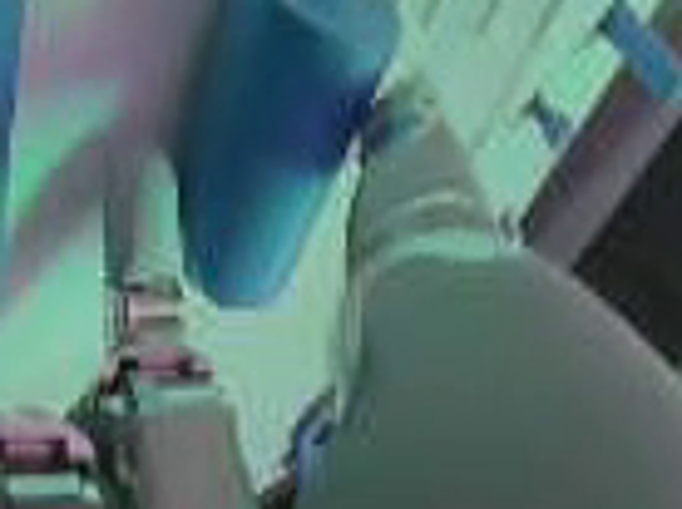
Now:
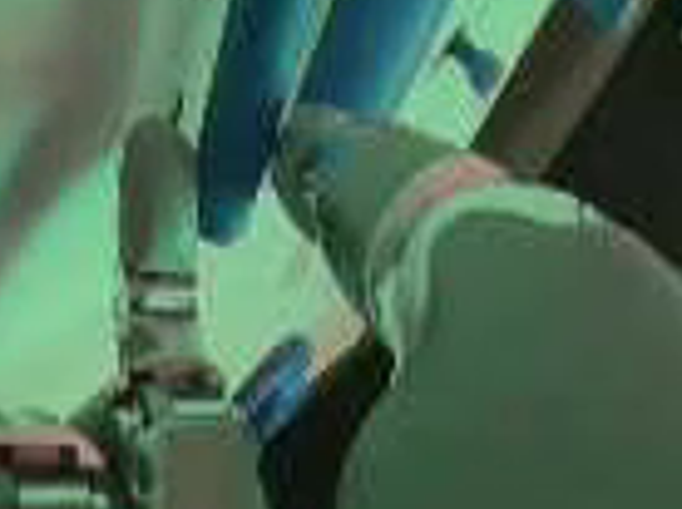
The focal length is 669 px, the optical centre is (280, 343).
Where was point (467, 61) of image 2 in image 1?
[544, 121]
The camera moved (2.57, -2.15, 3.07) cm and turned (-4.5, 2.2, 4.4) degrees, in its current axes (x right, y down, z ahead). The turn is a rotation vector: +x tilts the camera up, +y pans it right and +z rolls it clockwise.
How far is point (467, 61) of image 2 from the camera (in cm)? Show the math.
Same point in image 1: (544, 121)
Lens distortion: too large to triangulate
Depth by eye ≈ 22.5 cm
